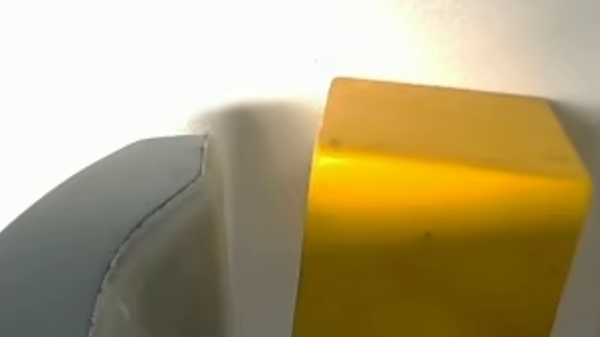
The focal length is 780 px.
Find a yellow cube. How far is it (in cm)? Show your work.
Pixel: (446, 193)
Endpoints: (307, 215), (573, 254)
Size in the image = √((573 - 307)² + (254 - 215)²) = 269 px
Real size ≈ 3.8 cm
Depth = focal length · real size / size in the image = 780 · 3.8 / 269 = 11.0 cm
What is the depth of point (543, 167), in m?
0.109
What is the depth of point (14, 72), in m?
0.164
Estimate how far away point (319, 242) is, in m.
0.116
